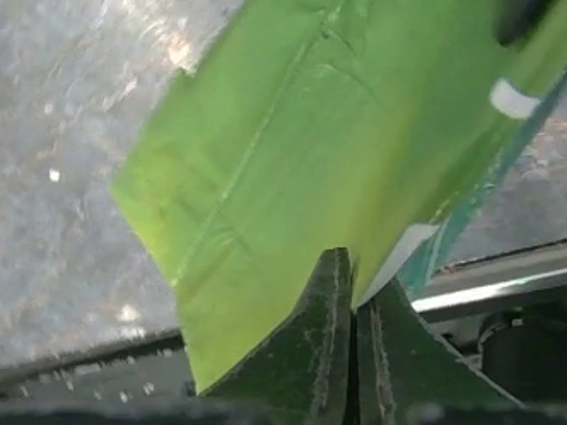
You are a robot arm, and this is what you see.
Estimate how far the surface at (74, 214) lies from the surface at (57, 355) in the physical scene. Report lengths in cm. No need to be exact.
Around 20 cm.
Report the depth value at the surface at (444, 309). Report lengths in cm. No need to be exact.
Depth: 45 cm.
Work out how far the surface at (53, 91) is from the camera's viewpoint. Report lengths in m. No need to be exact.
0.40 m, roughly.
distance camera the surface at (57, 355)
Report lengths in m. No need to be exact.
I'd estimate 0.64 m.
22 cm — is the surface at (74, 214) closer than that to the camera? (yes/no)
no
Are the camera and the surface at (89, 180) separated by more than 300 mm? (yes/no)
yes
